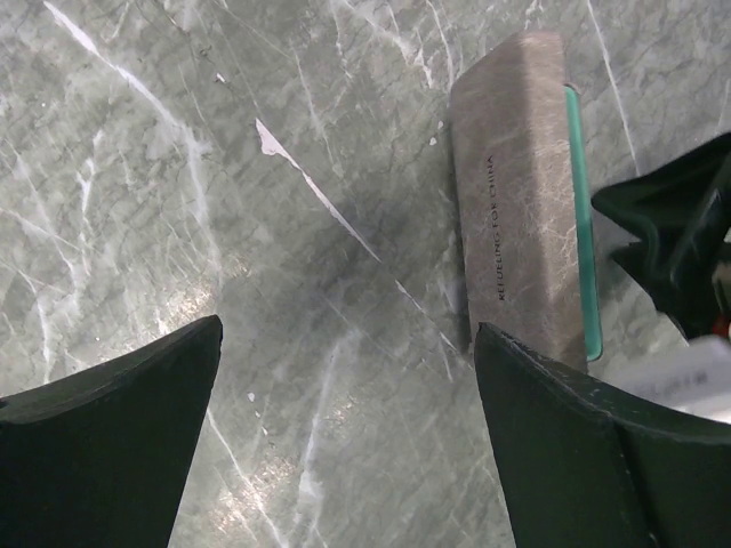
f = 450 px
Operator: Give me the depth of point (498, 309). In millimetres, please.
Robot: It's 221 mm away.
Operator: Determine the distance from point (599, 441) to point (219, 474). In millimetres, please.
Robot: Roughly 219 mm.
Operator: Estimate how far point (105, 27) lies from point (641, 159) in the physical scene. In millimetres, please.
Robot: Just about 315 mm.
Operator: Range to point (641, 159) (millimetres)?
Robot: Roughly 280 mm from the viewpoint.
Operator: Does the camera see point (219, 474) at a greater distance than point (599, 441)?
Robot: yes
